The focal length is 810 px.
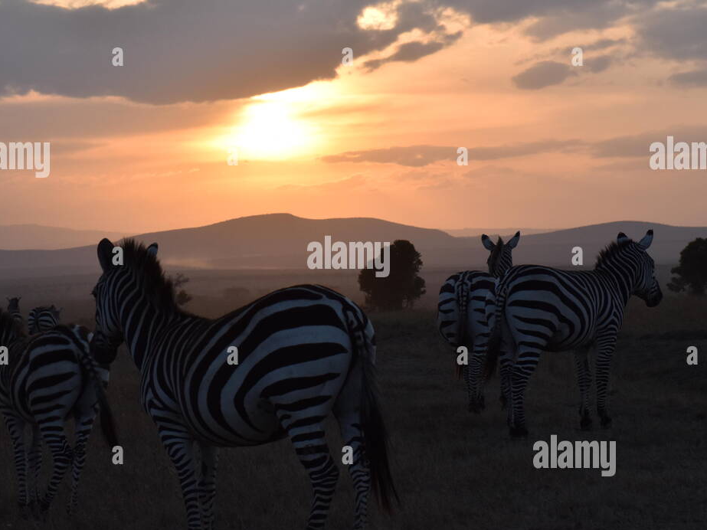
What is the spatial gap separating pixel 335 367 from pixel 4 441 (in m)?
9.26

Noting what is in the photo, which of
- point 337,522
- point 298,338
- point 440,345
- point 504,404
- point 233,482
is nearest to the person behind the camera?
point 298,338

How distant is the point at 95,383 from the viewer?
34.0 feet

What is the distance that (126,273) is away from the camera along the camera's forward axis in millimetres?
9322

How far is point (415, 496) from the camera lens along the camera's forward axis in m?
10.4

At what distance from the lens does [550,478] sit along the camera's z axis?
36.4 feet

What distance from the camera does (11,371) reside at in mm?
10377

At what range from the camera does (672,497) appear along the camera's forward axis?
10149mm

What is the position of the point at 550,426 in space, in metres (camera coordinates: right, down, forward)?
(3.57, 2.94, 14.60)

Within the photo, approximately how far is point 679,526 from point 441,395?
9.16m

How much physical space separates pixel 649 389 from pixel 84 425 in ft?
40.7

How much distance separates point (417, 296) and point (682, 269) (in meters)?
15.1

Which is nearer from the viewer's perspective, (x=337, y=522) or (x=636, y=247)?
(x=337, y=522)

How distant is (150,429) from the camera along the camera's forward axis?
590 inches

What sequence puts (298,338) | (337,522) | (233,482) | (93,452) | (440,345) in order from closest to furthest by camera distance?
(298,338)
(337,522)
(233,482)
(93,452)
(440,345)

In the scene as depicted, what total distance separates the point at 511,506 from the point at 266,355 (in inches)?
170

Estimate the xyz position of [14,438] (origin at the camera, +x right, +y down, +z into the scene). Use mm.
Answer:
(-4423, 2268, 10471)

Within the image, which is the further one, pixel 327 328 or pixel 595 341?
pixel 595 341

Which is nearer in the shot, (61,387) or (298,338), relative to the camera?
(298,338)

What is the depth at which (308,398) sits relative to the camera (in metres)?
7.45

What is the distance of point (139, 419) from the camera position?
15.7 meters

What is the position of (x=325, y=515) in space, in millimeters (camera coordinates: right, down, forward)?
(-280, 2469, 7903)

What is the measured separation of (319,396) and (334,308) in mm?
842
